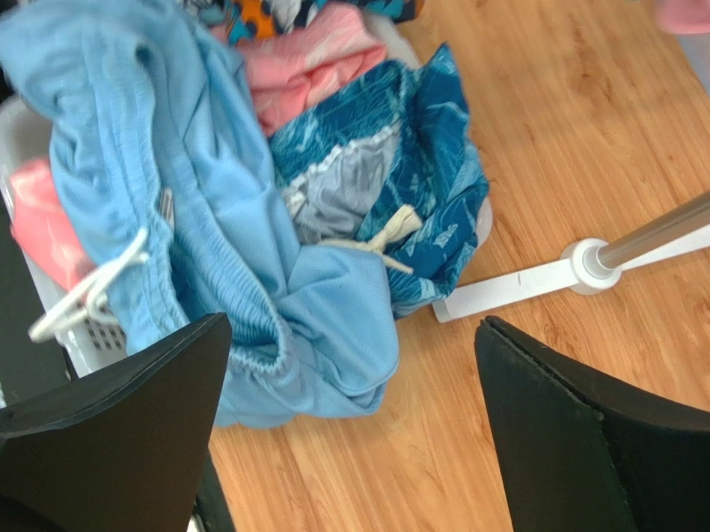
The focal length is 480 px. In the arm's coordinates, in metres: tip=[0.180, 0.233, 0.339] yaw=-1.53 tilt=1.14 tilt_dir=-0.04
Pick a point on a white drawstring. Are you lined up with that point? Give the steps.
White drawstring: at (69, 313)
Spot straight below the gripper: (307, 360)
Offset right in the picture: about -0.164 m
Offset up in the picture: about 0.034 m
Picture right, in the arm's axes = (cos(yaw), sin(yaw)) = (cos(-1.53), sin(-1.53)) = (0.041, -0.999)
Picture up, in the arm's axes = (-sin(yaw), cos(yaw)) = (0.999, 0.041)
Move = offset right * picture right + offset up * picture up = -0.164 * (0.041, -0.999) + 0.034 * (0.999, 0.041) = (0.027, 0.165) m
Goal = tip + move = (0.180, 0.233) + (0.027, 0.165) = (0.207, 0.398) m
Distance to move = sqrt(0.027^2 + 0.165^2) = 0.167 m
Lined up (within 0.02 m)? 0.167 >= 0.02, so no
